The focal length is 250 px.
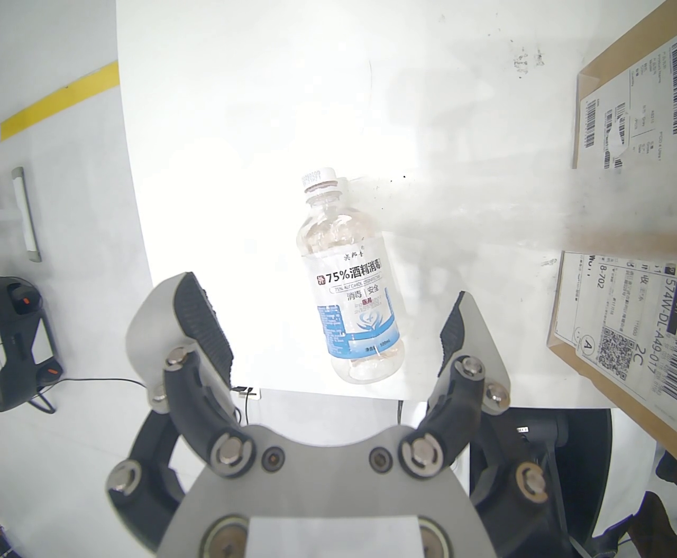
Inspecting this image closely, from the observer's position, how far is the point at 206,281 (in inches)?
11.52

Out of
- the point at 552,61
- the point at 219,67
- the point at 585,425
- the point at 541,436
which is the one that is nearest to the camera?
the point at 552,61

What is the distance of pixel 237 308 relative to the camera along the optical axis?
29.1cm

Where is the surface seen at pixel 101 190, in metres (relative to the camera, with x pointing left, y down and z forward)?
(0.974, -0.388, 1.021)

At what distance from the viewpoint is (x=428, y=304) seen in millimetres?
245

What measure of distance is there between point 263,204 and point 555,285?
0.934 ft

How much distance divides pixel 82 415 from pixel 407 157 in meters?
2.123

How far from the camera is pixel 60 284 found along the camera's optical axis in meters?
1.193

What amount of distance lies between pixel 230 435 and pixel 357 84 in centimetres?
26.7

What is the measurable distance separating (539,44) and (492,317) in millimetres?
233

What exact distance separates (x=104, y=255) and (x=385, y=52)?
138.3 cm

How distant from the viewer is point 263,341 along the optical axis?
0.962ft

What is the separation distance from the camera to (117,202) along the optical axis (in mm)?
1015

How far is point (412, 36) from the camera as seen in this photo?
0.652ft

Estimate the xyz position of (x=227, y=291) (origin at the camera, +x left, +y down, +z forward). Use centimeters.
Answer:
(11.7, 1.2, 28.9)

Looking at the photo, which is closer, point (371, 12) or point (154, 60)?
point (371, 12)

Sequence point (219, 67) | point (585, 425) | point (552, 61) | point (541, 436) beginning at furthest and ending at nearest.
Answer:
point (541, 436) > point (585, 425) > point (219, 67) > point (552, 61)

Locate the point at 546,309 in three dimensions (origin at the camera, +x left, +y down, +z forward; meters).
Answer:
(-0.199, 0.026, 0.223)

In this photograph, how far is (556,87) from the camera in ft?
0.605

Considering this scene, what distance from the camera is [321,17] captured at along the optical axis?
0.209 meters

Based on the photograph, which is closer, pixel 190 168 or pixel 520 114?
pixel 520 114

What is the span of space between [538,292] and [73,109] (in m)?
1.671
